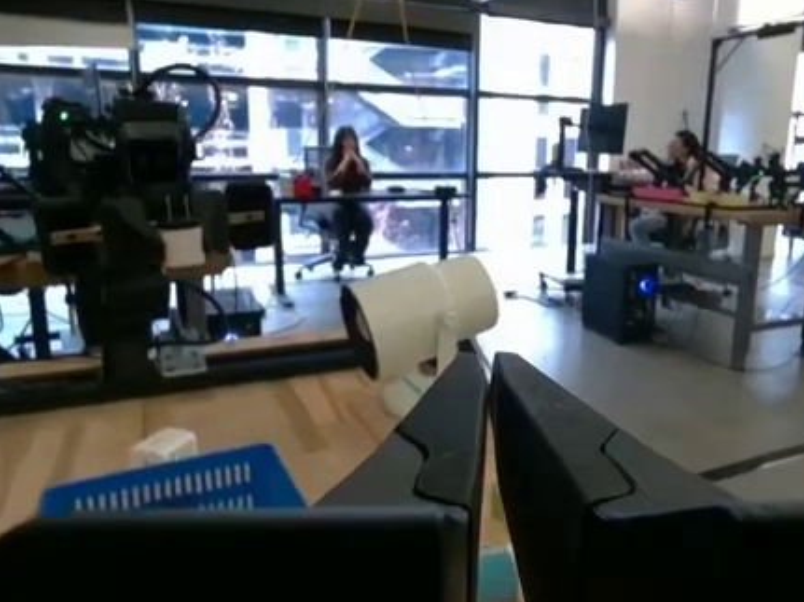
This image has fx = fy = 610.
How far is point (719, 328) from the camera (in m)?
3.437
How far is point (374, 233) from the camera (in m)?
4.572
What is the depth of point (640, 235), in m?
3.849
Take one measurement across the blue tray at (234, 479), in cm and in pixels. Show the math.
True size ~ 15.1 cm
Edges: (61, 484), (290, 475)
Apparent size = sqrt((290 - 61)**2 + (484 - 475)**2) = 229 px
